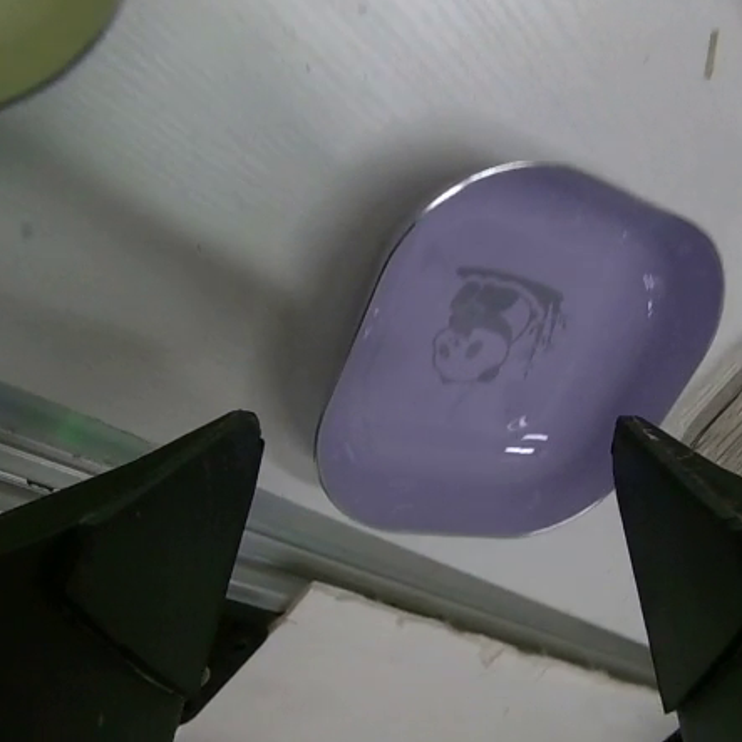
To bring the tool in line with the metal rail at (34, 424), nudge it left.
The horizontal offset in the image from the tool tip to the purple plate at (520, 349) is 3.0 cm right.
